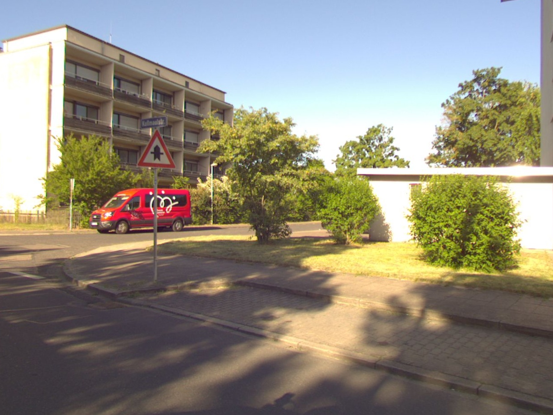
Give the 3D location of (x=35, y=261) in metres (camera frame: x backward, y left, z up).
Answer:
(-12.82, 6.89, -1.50)

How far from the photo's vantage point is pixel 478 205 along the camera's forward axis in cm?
930

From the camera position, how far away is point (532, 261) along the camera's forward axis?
11777 mm

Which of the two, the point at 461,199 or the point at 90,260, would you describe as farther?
the point at 90,260

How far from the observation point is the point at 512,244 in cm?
920

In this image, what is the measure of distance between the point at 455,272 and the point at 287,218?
23.2 ft

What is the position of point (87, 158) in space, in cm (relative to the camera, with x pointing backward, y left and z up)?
(-2638, 1119, 282)

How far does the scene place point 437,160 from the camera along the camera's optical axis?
142 feet

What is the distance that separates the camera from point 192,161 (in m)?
44.2

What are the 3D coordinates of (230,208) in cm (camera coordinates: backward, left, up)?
(-3617, 371, -3)

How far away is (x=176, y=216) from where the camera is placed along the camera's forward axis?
2627 centimetres

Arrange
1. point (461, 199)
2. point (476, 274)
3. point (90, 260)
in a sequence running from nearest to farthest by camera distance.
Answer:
point (476, 274) → point (461, 199) → point (90, 260)

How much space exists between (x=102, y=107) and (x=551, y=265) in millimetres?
31591

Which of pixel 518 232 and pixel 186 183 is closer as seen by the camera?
pixel 518 232

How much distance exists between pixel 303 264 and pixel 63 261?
734 cm

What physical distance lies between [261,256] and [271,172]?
3.77 m

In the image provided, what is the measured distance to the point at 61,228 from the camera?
1001 inches

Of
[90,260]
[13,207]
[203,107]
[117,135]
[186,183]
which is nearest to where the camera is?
[90,260]

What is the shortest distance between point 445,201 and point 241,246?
23.7 ft

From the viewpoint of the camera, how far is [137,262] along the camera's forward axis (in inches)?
463

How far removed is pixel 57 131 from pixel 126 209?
10534 millimetres

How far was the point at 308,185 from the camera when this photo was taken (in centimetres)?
1410

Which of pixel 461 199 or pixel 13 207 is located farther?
pixel 13 207
